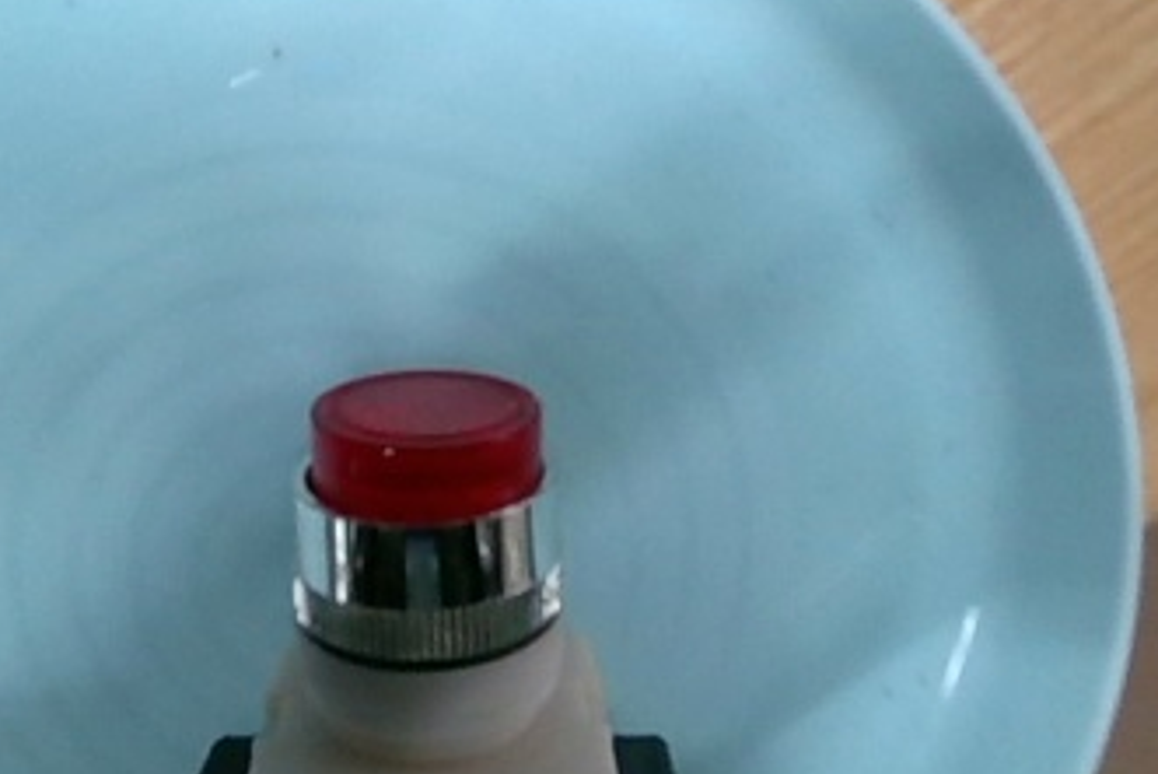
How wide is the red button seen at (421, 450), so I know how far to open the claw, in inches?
0.8 in, roughly.

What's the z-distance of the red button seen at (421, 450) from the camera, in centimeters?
Roughly 12.2 cm.

